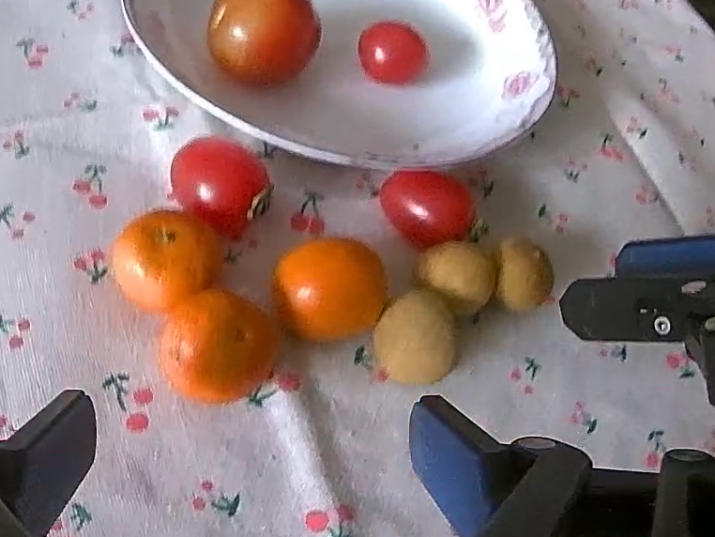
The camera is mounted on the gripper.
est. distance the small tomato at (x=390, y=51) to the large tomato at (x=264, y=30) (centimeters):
5.6
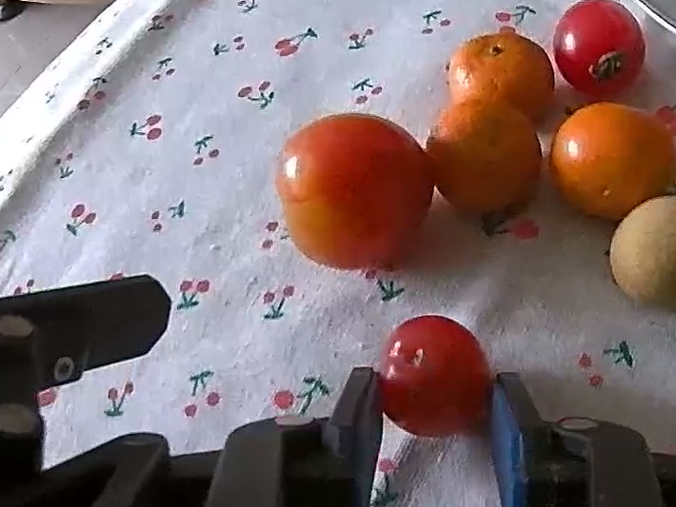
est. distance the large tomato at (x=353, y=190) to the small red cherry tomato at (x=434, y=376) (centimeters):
6.0
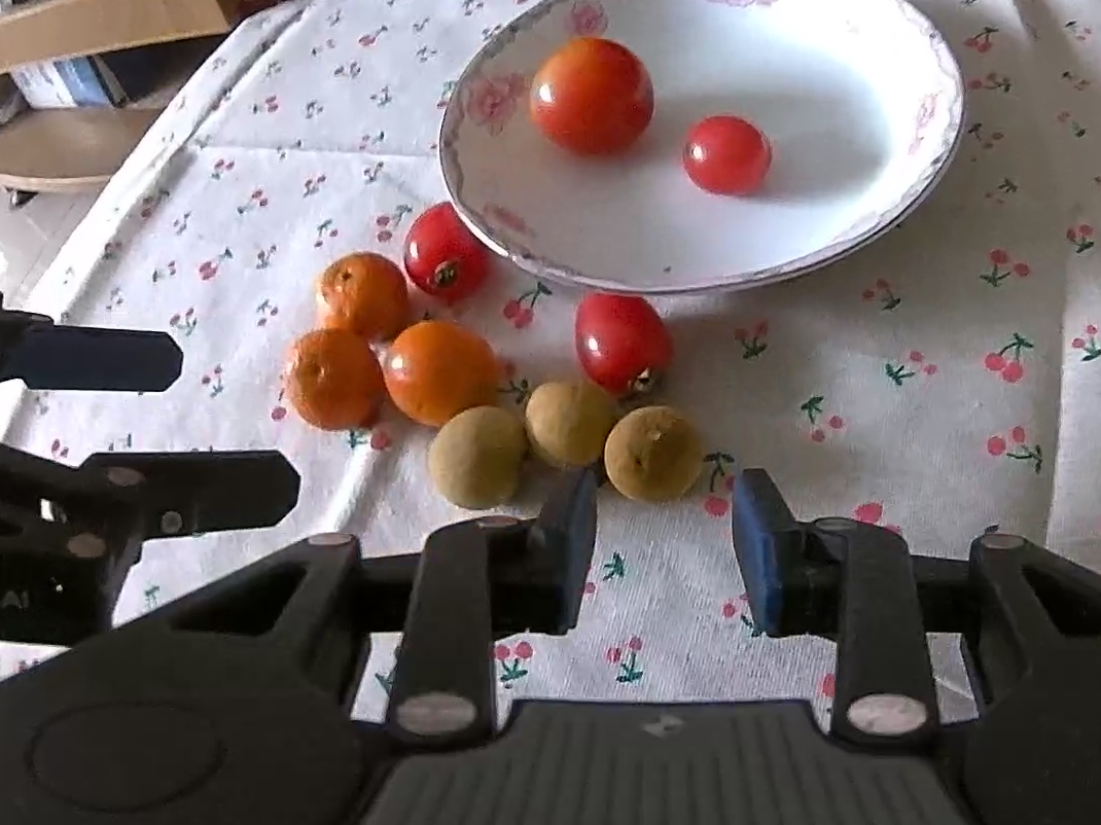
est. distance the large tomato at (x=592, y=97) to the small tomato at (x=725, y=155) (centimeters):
5.0
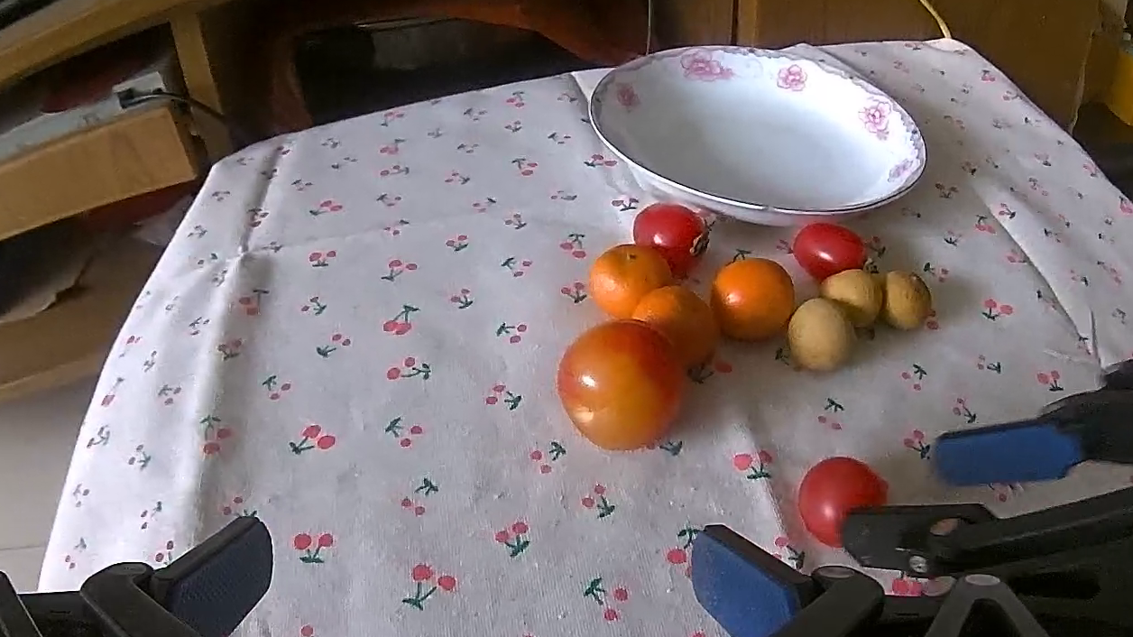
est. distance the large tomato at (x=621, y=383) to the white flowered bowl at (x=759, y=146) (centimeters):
21.8
